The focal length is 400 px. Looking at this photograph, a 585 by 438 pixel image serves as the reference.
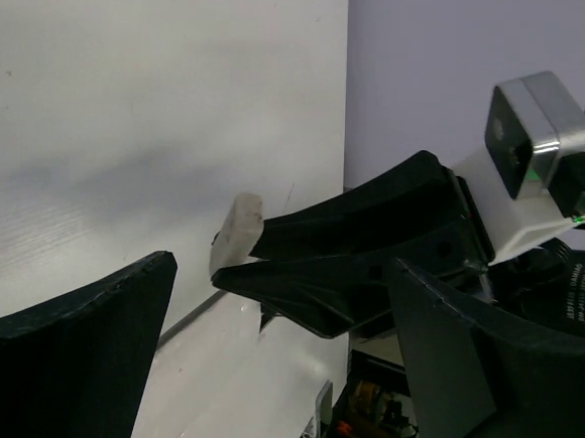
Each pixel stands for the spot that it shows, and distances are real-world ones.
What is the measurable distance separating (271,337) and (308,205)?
23.9cm

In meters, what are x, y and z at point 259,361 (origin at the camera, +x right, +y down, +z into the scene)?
(-0.054, 0.236, 0.654)

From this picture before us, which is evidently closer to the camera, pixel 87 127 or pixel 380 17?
pixel 87 127

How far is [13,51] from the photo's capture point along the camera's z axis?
26.3 cm

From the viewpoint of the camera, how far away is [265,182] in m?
0.576

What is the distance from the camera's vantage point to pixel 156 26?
360 millimetres

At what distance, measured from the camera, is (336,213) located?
20.6cm

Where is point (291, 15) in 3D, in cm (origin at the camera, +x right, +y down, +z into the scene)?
(-0.1, -28.8, 55.6)

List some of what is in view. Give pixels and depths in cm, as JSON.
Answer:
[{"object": "block", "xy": [236, 237], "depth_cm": 19.8}]

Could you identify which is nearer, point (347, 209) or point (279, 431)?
point (347, 209)

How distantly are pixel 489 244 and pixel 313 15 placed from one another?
535mm

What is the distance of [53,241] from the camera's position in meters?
0.311

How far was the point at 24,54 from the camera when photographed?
0.884ft

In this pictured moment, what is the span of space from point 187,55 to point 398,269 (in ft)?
1.159

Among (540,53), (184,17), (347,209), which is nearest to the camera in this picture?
(347,209)

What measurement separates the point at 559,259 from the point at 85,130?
0.345 m

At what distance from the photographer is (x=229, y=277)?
20.4 cm

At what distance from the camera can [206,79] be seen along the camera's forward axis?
1.406 feet
